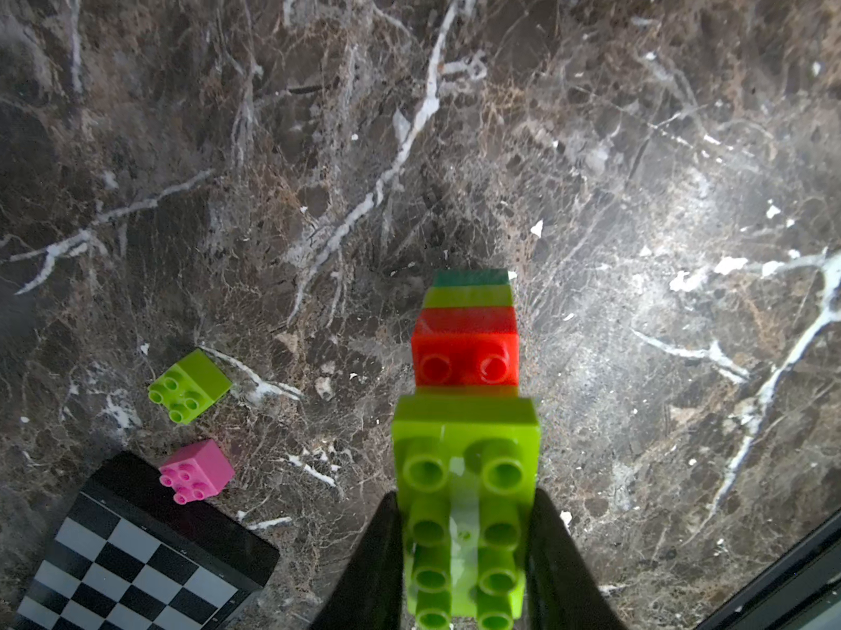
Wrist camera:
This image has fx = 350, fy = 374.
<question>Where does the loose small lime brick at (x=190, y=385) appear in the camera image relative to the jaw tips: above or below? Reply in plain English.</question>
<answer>The loose small lime brick at (x=190, y=385) appears above the jaw tips in the camera image.</answer>
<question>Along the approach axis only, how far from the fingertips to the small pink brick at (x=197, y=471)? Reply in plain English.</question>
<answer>The small pink brick at (x=197, y=471) is 10.6 cm ahead.</answer>
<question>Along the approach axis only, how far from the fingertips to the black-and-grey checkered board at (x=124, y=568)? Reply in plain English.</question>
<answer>The black-and-grey checkered board is 9.5 cm ahead.</answer>
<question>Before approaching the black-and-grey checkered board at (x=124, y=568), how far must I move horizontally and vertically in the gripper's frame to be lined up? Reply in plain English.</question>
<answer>To center the black-and-grey checkered board at (x=124, y=568) on the tool axis, the gripper moves 25.6 cm to the left and 20.4 cm down.</answer>
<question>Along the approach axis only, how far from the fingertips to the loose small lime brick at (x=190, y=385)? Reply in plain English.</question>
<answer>The loose small lime brick at (x=190, y=385) is 11.1 cm ahead.</answer>
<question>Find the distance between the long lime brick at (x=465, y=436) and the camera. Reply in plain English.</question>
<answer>It's roughly 7.4 cm from the lens.</answer>
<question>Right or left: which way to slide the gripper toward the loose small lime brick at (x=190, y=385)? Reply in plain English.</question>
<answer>Left, judging by the image.</answer>
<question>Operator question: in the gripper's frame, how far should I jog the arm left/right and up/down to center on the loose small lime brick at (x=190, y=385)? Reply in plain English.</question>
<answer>In the gripper frame, pointing the fingers straight at the loose small lime brick at (x=190, y=385) calls for a shift of 16.3 cm to the left and 5.1 cm down.</answer>
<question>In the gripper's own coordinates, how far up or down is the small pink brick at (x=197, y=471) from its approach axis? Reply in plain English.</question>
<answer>The gripper's vertical error to the small pink brick at (x=197, y=471), expressed in its own frame, is 11.6 cm down.</answer>
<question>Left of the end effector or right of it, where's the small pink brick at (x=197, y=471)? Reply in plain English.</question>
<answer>I'd say left.</answer>
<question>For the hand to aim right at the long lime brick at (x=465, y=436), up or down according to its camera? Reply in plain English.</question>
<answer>Go up to aim at the long lime brick at (x=465, y=436).</answer>
